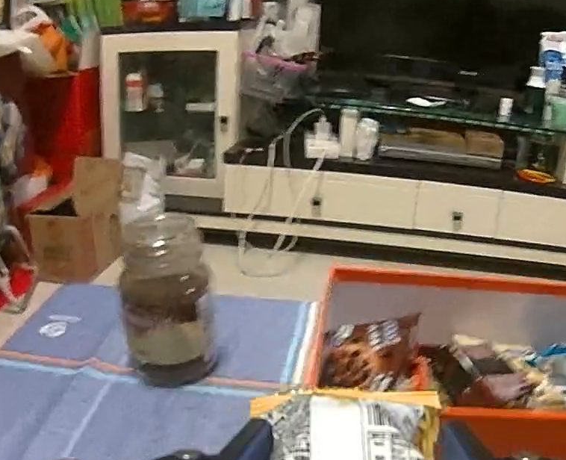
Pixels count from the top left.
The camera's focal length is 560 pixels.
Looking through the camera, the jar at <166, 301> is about 0.43 m away.
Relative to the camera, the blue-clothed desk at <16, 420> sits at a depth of 0.40 m.
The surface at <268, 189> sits 1.64 m from the camera.
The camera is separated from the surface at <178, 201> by 1.76 m.
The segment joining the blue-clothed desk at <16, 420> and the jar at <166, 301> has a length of 0.16 m.
